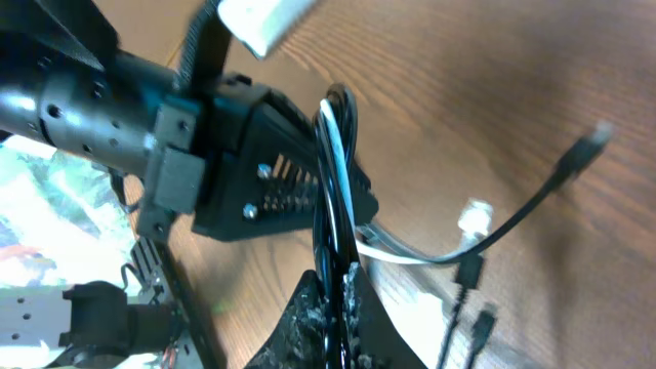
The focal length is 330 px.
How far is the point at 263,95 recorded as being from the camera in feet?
0.544

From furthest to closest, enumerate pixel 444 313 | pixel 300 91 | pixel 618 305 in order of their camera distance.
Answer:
pixel 300 91
pixel 444 313
pixel 618 305

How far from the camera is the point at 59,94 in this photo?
0.138 metres

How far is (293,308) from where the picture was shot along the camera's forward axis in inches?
2.90

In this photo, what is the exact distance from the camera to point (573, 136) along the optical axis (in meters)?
0.287

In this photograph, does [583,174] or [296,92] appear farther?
[296,92]

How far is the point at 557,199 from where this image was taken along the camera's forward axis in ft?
0.918

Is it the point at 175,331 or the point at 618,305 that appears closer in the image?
the point at 618,305

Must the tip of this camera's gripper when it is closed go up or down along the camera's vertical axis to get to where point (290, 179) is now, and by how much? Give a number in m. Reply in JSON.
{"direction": "up", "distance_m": 0.036}

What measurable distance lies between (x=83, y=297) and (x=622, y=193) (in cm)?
53.9

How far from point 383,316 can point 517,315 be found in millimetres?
261

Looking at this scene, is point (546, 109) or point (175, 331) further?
point (175, 331)

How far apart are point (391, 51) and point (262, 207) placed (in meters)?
0.346

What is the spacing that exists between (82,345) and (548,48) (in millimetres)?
570

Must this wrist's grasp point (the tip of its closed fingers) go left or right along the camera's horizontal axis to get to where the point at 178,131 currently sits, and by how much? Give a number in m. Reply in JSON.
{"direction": "left", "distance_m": 0.054}

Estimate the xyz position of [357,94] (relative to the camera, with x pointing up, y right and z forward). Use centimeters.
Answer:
(11.6, 4.2, 43.8)

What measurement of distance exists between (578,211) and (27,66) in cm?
36.2

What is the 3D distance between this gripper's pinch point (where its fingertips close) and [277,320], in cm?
34.1

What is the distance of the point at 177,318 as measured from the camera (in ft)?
1.512

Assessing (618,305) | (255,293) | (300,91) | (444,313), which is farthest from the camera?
(300,91)

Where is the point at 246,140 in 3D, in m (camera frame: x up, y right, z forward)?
(0.018, -0.033, 0.140)

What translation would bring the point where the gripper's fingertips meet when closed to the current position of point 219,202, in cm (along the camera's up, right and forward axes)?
(2.6, -4.6, 5.2)

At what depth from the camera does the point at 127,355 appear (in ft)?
1.308

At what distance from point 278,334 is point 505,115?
334 millimetres

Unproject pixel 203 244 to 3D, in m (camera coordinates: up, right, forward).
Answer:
(-0.098, -0.193, 0.527)

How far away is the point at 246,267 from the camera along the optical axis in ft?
1.505

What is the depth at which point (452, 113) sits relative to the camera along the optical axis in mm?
356
